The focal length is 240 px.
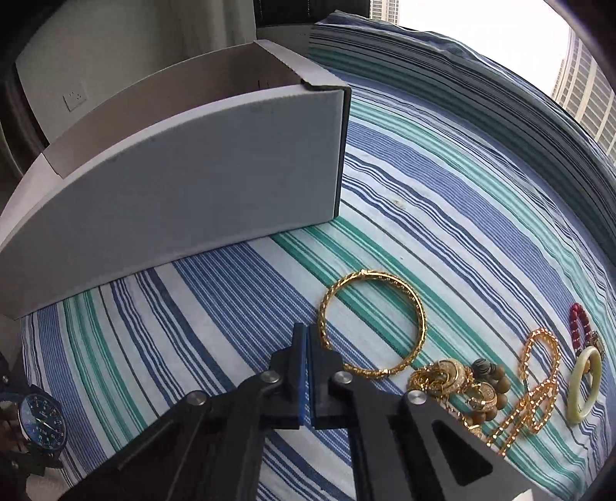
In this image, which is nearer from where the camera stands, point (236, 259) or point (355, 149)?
point (236, 259)

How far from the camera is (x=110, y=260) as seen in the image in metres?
0.134

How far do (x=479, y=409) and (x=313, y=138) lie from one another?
17.6cm

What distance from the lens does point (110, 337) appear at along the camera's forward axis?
127mm

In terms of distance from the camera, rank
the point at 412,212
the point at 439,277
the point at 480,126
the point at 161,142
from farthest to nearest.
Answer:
the point at 480,126 > the point at 412,212 > the point at 439,277 > the point at 161,142

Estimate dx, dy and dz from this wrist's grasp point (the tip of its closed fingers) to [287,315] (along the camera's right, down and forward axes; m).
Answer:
(-0.011, -0.007, 0.007)

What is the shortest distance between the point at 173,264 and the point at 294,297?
0.093 metres

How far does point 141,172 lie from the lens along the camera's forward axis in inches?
3.58

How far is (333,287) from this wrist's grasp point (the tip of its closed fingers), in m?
0.030

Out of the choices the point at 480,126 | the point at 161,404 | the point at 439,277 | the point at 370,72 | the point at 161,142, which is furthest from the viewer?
the point at 370,72

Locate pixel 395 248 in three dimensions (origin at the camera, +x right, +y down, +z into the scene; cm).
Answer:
(6.3, -1.2, 15.5)

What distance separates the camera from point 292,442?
10.0 centimetres

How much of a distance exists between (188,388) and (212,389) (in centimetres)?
1.6

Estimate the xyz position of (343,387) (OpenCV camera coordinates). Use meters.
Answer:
(0.013, 0.041, 0.071)

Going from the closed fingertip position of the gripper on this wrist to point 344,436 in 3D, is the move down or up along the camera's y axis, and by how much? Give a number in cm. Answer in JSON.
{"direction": "down", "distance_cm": 5.4}

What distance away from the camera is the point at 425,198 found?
17.9 centimetres

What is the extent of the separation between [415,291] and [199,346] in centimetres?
13.9

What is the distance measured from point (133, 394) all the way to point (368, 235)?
0.197 meters

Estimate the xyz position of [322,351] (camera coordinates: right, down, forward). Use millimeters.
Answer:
(7, 36, 96)

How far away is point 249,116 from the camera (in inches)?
3.44

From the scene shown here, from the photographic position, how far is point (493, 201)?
0.588 feet

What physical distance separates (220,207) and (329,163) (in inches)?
2.65

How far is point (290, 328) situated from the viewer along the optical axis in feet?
0.433

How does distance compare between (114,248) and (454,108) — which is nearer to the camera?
(114,248)

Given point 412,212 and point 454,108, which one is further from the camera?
point 454,108

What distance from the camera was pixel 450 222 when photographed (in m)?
0.166

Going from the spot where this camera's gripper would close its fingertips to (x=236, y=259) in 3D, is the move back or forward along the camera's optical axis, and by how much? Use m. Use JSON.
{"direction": "forward", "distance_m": 0.026}
